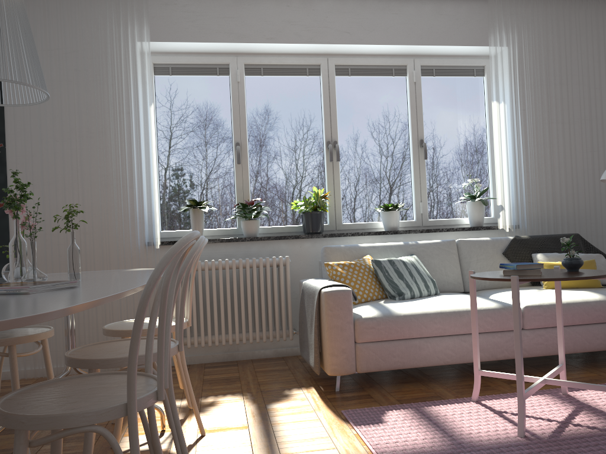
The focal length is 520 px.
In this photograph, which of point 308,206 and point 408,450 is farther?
point 308,206

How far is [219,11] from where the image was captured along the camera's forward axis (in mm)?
4046

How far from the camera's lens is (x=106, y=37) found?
3.84 m

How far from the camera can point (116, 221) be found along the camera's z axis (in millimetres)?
3823

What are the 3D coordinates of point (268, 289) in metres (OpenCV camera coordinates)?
(-0.25, 0.39, 3.84)

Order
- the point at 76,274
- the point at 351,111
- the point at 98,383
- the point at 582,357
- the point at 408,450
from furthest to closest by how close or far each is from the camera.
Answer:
the point at 351,111
the point at 582,357
the point at 408,450
the point at 76,274
the point at 98,383

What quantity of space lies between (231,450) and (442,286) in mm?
2159

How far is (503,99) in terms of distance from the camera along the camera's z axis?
434 cm

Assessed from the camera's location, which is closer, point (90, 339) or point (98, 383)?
point (98, 383)

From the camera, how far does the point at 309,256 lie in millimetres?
4121

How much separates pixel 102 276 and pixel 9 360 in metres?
0.59

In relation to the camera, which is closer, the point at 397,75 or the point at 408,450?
the point at 408,450

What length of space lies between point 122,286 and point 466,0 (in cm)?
403

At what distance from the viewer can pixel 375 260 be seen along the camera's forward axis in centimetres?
357

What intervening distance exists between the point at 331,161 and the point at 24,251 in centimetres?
279

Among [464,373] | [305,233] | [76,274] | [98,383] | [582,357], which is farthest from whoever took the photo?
[305,233]

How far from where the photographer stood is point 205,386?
10.8 ft

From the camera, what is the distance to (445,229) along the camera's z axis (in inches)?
168

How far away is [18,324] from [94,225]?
3.09m

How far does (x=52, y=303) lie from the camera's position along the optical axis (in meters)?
1.08

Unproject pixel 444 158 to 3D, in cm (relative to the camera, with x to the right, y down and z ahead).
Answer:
(124, -68, 460)

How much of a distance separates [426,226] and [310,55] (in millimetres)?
1753

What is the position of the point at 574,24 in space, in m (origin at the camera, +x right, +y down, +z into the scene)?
(2.30, -1.79, 4.44)
